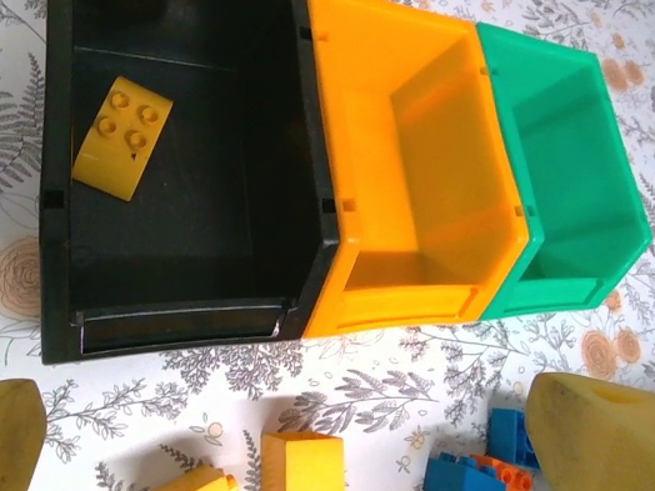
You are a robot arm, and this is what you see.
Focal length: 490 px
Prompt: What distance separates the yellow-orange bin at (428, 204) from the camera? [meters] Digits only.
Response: 0.322

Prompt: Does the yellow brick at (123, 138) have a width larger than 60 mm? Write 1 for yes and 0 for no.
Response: 0

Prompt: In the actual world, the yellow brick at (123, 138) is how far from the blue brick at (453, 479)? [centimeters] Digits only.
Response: 25.9

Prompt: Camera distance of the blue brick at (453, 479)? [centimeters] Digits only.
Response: 27.1

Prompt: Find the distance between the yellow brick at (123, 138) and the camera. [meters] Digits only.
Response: 0.245

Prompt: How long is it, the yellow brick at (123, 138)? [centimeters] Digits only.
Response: 5.9

